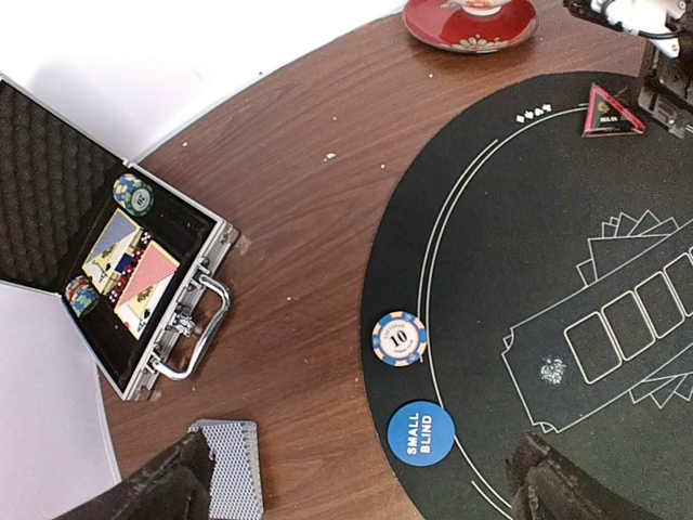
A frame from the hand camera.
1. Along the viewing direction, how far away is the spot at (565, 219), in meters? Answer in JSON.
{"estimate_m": 0.258}
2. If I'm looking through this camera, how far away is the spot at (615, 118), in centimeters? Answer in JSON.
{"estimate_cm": 25.9}
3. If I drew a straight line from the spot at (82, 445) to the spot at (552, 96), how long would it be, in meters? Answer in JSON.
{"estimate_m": 0.674}
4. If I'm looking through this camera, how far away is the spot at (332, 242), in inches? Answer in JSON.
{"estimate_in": 12.3}
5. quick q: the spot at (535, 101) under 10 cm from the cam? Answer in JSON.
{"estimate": false}
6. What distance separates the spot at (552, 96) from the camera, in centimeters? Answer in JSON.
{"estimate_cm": 29.1}
